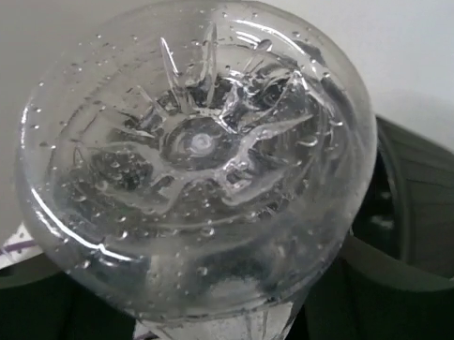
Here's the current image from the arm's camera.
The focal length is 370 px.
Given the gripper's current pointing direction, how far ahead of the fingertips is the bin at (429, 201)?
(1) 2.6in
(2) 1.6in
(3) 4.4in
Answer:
(1) 2.6in
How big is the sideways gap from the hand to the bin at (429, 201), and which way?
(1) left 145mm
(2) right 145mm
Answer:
(2) right 145mm
